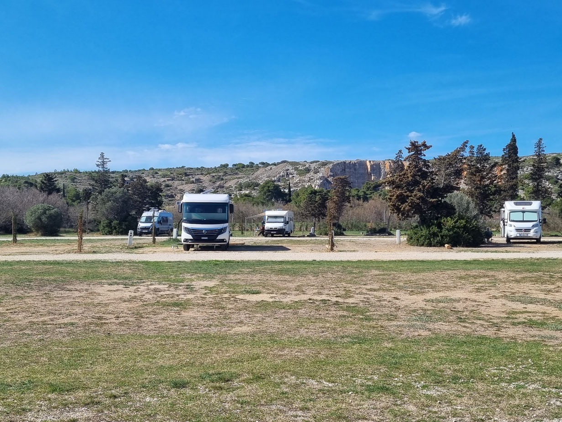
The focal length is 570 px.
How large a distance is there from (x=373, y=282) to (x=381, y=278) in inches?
28.6

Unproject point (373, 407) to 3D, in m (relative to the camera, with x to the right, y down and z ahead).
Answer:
(0.72, 1.54, 4.46)

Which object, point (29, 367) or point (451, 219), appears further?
point (451, 219)

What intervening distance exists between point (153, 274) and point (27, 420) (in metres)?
11.7

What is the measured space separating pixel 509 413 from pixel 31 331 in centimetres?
621

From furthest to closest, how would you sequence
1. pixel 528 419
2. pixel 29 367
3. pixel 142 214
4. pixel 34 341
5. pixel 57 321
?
pixel 142 214 > pixel 57 321 > pixel 34 341 > pixel 29 367 > pixel 528 419

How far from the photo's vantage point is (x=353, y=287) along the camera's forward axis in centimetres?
1321

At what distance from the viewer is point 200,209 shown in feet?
88.6

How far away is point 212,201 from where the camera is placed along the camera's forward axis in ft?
88.6

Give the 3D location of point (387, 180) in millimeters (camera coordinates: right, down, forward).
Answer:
(6287, -1817, 33519)

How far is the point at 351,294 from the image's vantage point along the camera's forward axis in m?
11.9

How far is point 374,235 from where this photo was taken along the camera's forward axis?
45.5 m

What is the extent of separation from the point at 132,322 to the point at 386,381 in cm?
471

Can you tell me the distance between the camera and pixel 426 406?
14.6ft

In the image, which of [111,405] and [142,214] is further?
[142,214]

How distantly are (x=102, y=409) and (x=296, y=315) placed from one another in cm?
532

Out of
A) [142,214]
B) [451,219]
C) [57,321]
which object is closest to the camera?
[57,321]

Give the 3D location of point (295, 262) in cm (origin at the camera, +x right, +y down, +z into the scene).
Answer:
(49, 177, 1973)

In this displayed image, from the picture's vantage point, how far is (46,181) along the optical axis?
6983cm

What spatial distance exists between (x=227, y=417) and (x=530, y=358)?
3.69 m

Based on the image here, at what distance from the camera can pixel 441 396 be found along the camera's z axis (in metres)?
4.71

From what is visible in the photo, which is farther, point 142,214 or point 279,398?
point 142,214

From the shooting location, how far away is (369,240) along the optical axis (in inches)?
1486
